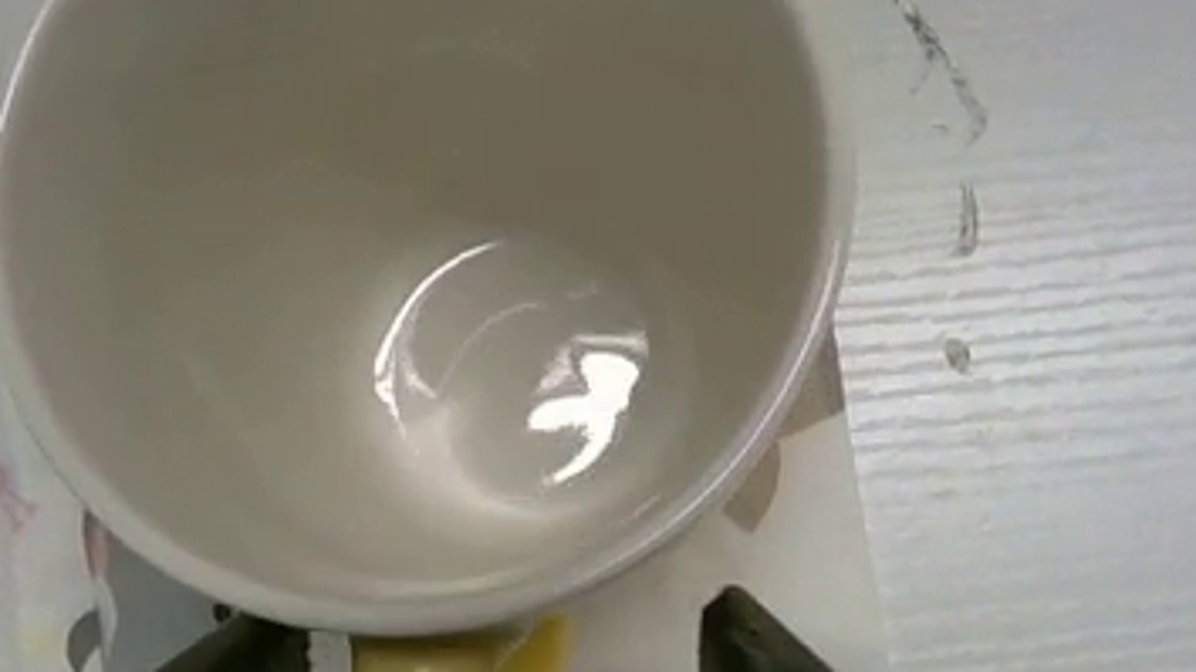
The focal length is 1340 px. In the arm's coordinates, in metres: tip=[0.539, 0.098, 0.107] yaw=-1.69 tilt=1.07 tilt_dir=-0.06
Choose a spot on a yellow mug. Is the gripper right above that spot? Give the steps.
Yellow mug: pixel (424, 207)
Going straight down, the gripper lands at: (500, 624)
Gap right in the picture ≈ -0.012 m
Gap up in the picture ≈ 0.055 m
Picture right, in the arm's axes = (cos(yaw), sin(yaw)) = (cos(-1.69), sin(-1.69)) = (-0.119, -0.993)
Picture up, in the arm's axes = (-sin(yaw), cos(yaw)) = (0.993, -0.119)
Move = gap right × picture right + gap up × picture up = -0.012 × (-0.119, -0.993) + 0.055 × (0.993, -0.119) = (0.056, 0.005) m
Target = tip + move = (0.539, 0.098) + (0.056, 0.005) = (0.595, 0.103) m
Length of the move = √(0.056² + 0.005²) = 0.056 m
Lined up (within 0.02 m)? 0.056 ≥ 0.02, so no
